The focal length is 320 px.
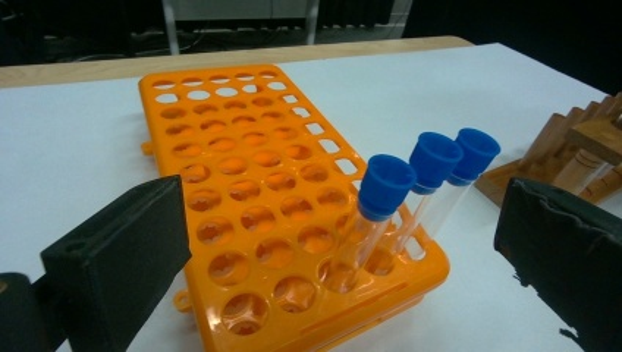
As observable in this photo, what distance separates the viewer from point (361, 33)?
244.2 cm

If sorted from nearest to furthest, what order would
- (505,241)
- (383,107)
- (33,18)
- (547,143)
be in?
(505,241) → (547,143) → (383,107) → (33,18)

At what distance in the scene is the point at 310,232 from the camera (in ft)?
0.560

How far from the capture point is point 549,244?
6.9cm

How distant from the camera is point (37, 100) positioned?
0.295 m

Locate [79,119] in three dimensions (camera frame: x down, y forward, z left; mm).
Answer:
(-51, 283, 207)

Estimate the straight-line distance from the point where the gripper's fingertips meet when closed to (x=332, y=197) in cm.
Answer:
7.9

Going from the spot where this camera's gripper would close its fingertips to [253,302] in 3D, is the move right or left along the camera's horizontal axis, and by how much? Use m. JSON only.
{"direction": "left", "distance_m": 0.035}

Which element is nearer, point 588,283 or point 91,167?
point 588,283

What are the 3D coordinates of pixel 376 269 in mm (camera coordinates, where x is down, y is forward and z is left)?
(46, 160, -33)

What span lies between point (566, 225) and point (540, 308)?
186 mm

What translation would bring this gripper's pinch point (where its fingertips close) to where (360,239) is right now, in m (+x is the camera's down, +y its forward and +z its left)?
(0.017, 0.010, -0.009)

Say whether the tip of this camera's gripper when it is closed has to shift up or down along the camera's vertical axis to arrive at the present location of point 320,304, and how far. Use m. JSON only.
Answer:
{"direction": "down", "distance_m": 0.048}

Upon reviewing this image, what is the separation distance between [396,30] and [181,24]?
1.650m

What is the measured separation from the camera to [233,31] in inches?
83.42

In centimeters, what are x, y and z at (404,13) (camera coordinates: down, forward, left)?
(-135.2, 263.2, -77.1)

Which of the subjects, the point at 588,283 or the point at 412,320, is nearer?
the point at 588,283

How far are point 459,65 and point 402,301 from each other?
1.545 ft

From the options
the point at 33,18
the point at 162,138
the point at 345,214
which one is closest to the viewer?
the point at 345,214

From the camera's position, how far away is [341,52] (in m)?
0.534

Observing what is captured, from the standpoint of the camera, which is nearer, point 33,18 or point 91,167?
point 91,167

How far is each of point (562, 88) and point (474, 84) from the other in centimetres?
15.9

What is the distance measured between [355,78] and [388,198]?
1.154 feet

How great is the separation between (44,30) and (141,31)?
464mm

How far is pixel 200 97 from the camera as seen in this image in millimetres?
276

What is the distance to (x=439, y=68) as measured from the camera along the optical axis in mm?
487

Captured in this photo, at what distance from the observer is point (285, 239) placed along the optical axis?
0.161 m
